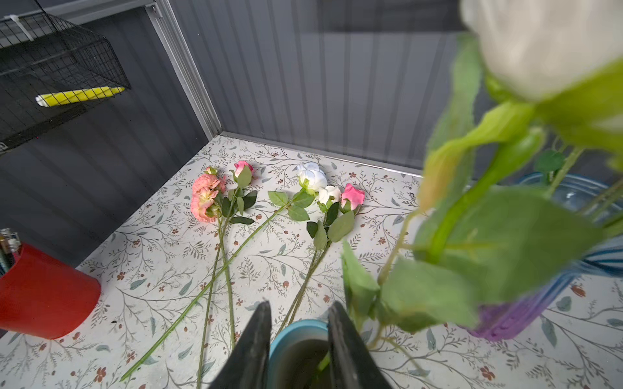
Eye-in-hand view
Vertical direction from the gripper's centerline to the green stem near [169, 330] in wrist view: down
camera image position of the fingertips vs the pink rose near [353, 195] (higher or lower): lower
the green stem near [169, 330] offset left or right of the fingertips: left: 222 mm
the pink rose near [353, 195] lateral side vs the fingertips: right
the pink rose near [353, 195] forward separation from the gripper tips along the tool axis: 345 mm
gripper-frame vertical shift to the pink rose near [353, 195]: down: 130 mm
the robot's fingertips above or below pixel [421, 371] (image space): above
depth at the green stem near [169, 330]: 377 mm
